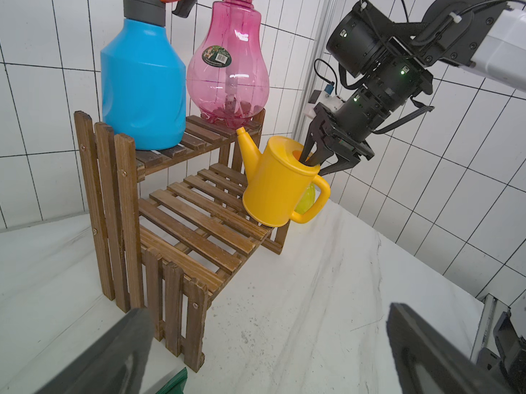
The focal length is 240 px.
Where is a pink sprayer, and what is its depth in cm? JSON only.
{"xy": [227, 72], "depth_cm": 35.8}
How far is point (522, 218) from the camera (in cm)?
55.9
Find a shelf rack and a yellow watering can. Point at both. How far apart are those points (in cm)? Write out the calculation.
Shelf rack: at (193, 223), depth ≈ 37.4 cm
Yellow watering can: at (276, 185), depth ≈ 35.3 cm
Gap across the image ≈ 13.7 cm
Depth gap = 37.4 − 35.3 = 2.1 cm
Straight-line distance = √(gap across the image² + depth gap²) = √(13.7² + 2.1²) = 13.9 cm
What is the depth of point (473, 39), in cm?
24.2
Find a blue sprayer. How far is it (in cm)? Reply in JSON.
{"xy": [143, 91], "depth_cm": 26.1}
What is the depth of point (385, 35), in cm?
27.2
